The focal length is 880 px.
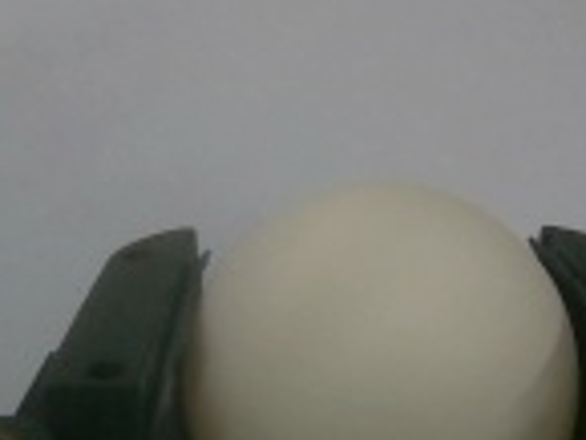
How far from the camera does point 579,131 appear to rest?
0.771 ft

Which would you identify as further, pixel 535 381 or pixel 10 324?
pixel 10 324

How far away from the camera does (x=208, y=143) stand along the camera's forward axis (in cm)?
20.9

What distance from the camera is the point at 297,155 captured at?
21.2 centimetres

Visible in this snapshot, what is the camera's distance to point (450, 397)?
68 millimetres

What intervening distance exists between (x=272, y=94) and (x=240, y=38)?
20mm

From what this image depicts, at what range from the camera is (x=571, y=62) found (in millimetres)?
250

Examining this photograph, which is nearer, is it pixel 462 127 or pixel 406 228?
pixel 406 228

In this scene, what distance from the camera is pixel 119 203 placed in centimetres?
19.5

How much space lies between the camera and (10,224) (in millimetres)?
187

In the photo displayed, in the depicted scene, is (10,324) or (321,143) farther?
(321,143)

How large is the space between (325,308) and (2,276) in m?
0.126

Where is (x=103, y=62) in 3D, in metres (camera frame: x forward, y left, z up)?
(0.217, 0.047, 0.039)

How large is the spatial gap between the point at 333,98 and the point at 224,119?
3.0 cm

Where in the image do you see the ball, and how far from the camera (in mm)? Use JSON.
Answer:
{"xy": [377, 377], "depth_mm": 69}

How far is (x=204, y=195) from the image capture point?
7.88 inches

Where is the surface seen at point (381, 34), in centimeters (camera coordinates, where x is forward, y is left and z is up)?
(24.1, -2.4, 5.1)

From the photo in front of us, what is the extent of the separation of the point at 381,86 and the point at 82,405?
17.6 cm
